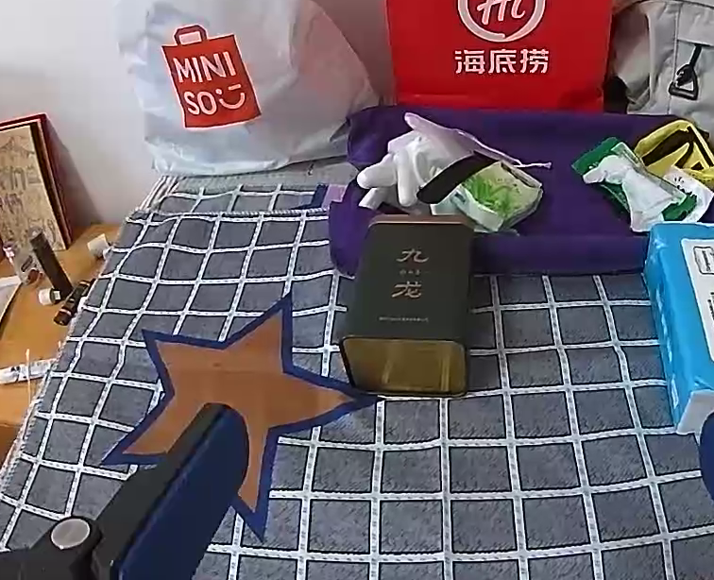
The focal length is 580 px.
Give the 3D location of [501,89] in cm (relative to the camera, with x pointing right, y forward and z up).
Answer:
(14.7, 57.0, 21.1)

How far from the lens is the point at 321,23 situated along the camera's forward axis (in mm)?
521

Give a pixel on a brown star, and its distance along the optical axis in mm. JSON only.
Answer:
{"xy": [234, 383], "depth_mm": 421}

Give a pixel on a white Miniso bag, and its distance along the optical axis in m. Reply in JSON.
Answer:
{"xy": [211, 38], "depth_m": 0.473}

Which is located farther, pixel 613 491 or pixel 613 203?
pixel 613 203

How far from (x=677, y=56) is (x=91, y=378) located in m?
0.645

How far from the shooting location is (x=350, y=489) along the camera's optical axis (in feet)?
1.147

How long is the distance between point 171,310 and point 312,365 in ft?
0.476

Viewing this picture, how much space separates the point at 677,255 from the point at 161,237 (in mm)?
457

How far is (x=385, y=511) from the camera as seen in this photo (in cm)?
33.6

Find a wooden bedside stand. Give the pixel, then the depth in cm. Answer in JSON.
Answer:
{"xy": [12, 321], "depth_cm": 76.2}

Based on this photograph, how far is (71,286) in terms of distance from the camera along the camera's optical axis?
79.2 cm

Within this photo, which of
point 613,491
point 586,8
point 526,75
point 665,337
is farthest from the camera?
point 526,75

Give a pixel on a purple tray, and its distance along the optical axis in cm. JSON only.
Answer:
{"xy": [532, 236], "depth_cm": 43.9}

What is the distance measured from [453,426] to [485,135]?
0.338 metres

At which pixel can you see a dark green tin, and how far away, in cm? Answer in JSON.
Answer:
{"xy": [406, 307], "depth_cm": 37.0}

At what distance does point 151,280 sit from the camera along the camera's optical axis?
51.5cm

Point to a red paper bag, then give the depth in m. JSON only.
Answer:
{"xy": [499, 0], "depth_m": 0.501}

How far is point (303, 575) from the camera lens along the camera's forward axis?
0.315 meters

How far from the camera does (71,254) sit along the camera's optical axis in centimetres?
86.2

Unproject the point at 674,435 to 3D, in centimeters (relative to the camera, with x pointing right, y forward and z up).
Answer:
(20.7, 33.8, -10.1)

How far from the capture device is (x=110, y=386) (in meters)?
0.428

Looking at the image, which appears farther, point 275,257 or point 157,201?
point 157,201
